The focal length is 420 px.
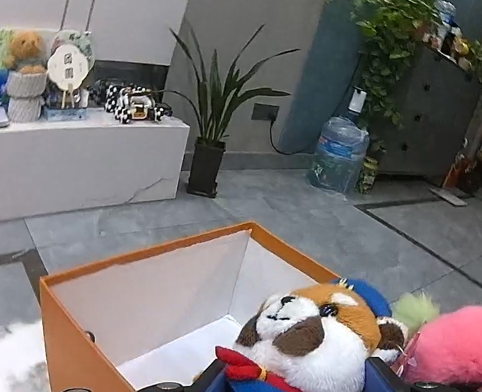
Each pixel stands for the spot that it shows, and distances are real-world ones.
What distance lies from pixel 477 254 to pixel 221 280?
2086 millimetres

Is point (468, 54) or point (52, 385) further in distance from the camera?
point (468, 54)

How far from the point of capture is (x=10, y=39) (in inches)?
47.15

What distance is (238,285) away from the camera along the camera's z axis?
1.367 ft

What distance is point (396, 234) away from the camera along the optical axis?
6.340ft

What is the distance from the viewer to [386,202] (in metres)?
2.356

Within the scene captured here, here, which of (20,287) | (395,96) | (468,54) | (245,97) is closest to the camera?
(20,287)

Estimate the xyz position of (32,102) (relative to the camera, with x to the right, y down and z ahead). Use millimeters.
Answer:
(-696, -333, 1249)

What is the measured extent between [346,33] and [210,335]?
216.4 cm

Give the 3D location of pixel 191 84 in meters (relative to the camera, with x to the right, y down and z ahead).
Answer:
(-0.225, -0.497, 1.800)

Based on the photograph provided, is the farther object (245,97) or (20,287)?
(245,97)

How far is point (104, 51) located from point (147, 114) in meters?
0.320

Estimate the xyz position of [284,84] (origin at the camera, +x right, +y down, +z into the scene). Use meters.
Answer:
(0.213, -0.585, 2.127)

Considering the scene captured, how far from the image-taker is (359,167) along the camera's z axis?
7.163ft

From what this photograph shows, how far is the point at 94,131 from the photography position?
4.403 ft

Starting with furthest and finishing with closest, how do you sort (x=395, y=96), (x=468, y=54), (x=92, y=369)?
1. (x=468, y=54)
2. (x=395, y=96)
3. (x=92, y=369)

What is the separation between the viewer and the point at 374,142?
7.632 feet

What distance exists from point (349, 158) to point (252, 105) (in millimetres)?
567

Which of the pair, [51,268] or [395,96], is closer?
[51,268]

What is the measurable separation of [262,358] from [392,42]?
2.360 metres

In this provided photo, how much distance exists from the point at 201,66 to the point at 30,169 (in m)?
0.771

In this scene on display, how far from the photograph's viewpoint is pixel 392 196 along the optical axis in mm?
2514

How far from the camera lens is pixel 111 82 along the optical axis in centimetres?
157.1
